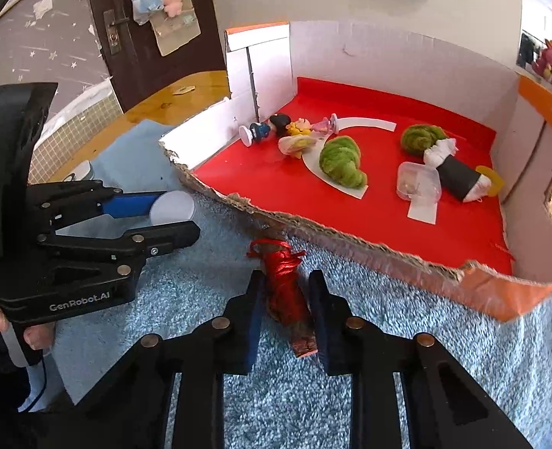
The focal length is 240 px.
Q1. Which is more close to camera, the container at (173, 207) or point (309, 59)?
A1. the container at (173, 207)

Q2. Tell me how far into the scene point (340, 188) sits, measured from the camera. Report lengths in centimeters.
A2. 16.3 cm

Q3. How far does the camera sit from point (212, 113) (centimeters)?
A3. 19.2 cm

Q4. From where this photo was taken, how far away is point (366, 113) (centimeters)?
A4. 23.8 cm

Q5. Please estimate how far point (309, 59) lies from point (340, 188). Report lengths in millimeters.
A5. 191 mm

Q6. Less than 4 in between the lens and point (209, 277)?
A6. no

